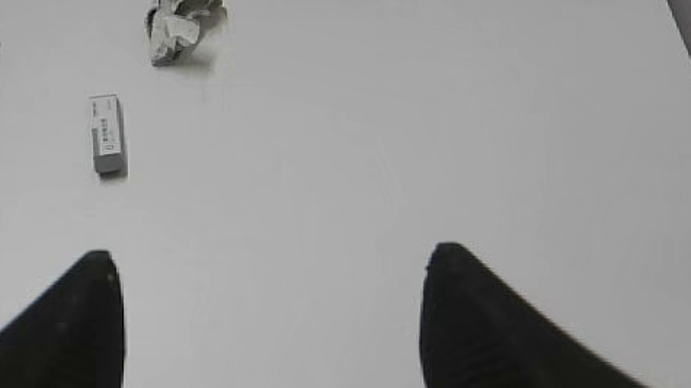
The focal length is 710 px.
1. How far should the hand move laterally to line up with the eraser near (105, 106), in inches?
3.8 in to the left.
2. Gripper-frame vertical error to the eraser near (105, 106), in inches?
2.9 in down.
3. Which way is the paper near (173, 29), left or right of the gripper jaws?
Left.
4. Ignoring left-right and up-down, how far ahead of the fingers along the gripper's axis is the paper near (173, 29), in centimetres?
34.8 cm.
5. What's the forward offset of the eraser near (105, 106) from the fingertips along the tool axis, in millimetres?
300 mm.
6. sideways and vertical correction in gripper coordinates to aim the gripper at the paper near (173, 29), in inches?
2.4 in to the left and 1.6 in down.
